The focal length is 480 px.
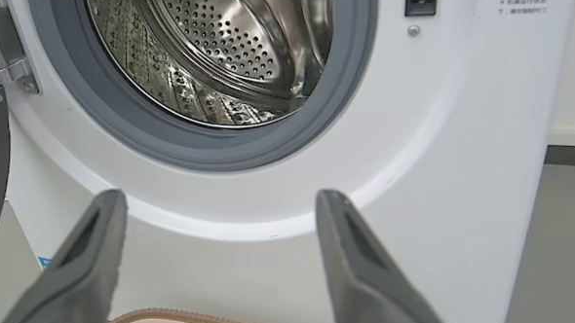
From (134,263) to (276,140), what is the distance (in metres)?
0.273

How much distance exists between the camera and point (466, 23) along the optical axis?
38.0 cm

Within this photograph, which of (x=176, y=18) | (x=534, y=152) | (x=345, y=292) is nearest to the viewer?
(x=345, y=292)

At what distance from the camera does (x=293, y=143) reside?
1.563 ft

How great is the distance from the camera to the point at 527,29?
1.188 feet

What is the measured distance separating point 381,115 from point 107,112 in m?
0.295

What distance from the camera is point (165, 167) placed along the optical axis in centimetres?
53.6

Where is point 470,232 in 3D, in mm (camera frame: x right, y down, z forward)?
(163, 64, 463)

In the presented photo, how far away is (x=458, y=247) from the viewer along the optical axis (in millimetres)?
475

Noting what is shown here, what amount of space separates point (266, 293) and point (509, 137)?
31.5 cm

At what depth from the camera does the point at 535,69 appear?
14.78 inches

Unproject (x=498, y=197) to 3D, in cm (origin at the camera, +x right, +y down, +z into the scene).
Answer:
(17.6, 3.1, 43.8)

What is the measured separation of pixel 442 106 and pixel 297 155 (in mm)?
140

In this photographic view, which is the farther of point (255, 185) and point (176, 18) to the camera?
point (176, 18)

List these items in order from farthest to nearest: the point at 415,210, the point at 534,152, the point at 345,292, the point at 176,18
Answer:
the point at 176,18 → the point at 415,210 → the point at 534,152 → the point at 345,292

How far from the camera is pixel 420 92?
16.62 inches

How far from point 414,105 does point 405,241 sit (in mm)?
136

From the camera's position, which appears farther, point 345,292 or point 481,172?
point 481,172

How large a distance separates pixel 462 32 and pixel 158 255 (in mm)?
416

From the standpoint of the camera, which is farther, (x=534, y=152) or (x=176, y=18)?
(x=176, y=18)

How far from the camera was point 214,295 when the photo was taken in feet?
1.976

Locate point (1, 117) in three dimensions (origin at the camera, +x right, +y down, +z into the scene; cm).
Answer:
(-31.6, -5.0, 49.3)

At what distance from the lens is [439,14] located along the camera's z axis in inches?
15.24
